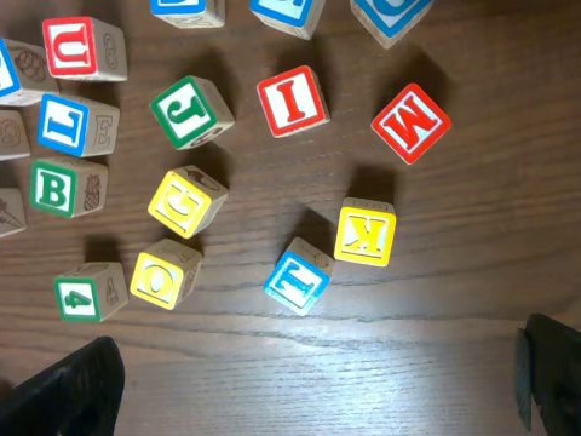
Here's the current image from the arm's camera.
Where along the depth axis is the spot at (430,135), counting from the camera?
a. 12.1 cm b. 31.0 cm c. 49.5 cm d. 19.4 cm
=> d
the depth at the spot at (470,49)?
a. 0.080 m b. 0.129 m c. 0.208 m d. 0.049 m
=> c
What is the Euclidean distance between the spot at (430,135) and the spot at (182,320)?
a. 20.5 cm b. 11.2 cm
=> a
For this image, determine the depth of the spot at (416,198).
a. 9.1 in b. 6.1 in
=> a
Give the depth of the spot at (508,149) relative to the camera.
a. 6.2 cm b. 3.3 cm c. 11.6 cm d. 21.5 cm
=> d
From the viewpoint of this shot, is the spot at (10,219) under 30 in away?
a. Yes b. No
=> a
